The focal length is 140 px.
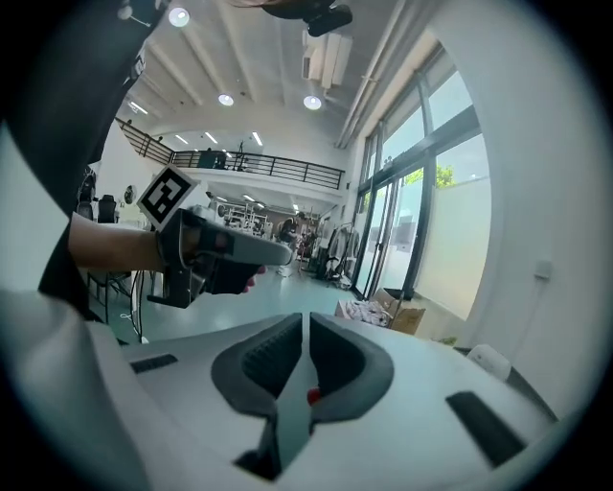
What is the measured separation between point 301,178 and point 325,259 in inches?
111.99

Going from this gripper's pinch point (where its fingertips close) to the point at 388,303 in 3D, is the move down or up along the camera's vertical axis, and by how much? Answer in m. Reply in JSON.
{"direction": "down", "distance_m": 0.530}

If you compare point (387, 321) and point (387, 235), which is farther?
point (387, 235)

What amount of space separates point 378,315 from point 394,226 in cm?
153.0

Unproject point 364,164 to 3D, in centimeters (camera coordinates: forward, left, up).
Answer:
(373.0, -170.4, 227.5)

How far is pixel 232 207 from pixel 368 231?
4.95 m

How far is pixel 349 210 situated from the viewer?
3.96 metres

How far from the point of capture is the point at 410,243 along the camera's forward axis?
1.66m

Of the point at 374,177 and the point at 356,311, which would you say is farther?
the point at 374,177

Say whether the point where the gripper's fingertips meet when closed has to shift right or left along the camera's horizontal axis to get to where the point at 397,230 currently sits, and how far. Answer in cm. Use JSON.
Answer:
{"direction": "right", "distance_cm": 141.7}

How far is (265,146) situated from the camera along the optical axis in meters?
4.44

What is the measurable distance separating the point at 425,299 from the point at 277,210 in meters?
5.42

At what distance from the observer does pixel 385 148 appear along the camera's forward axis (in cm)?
267.5

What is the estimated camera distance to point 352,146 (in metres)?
4.17

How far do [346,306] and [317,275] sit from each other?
232.8cm

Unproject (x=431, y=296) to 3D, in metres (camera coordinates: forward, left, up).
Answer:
(1.181, -1.320, -0.568)

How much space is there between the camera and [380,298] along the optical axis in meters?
1.35

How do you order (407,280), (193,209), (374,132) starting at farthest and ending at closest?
(374,132)
(407,280)
(193,209)

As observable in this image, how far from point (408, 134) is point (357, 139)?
7.580ft

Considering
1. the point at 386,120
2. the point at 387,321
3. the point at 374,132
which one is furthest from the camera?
the point at 374,132

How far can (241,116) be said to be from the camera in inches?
155.90

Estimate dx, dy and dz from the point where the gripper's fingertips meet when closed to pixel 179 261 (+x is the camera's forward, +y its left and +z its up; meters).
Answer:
(0.016, 0.125, 0.034)

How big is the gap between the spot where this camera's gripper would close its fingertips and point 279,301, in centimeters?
223.4

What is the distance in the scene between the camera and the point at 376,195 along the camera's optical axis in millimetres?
2892

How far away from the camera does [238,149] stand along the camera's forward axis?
4.82 metres

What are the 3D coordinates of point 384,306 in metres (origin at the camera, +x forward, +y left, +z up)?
(1.239, -0.767, -0.620)

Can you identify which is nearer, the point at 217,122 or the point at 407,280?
the point at 407,280
